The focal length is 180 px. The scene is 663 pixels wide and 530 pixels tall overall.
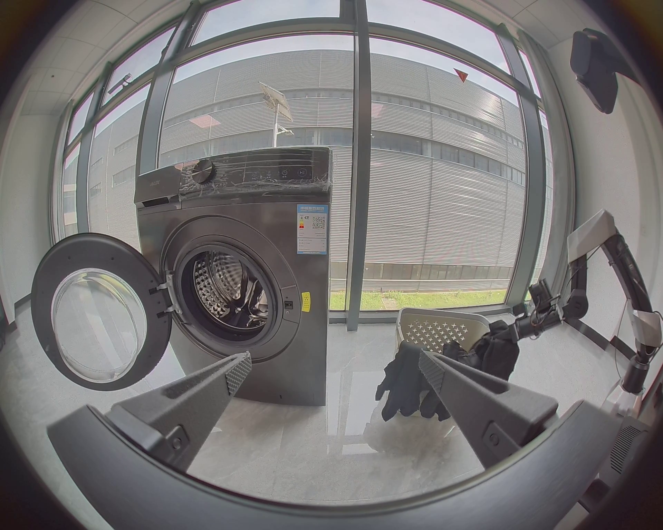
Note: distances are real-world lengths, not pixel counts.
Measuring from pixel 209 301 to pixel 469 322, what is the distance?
98.8 cm

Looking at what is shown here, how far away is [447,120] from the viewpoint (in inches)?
31.60

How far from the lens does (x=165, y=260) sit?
414 millimetres

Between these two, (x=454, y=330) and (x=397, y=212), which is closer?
(x=454, y=330)

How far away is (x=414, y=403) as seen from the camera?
15.79 inches

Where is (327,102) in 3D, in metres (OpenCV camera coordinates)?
(-0.015, -0.933, 0.812)

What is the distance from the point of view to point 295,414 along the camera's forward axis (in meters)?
0.547

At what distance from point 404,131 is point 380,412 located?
1374 mm

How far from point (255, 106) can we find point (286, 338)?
49.88 inches

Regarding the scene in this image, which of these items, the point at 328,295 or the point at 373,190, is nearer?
the point at 328,295

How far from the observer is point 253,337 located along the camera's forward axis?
48.5 centimetres

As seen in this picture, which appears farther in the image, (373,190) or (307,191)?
(373,190)

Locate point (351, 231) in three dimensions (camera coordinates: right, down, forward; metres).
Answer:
(0.111, -0.176, 0.949)

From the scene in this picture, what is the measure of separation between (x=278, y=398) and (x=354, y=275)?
684mm

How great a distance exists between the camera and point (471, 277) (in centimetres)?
115.5

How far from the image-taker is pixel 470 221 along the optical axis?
101.6 centimetres

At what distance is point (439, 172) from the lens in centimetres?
92.3
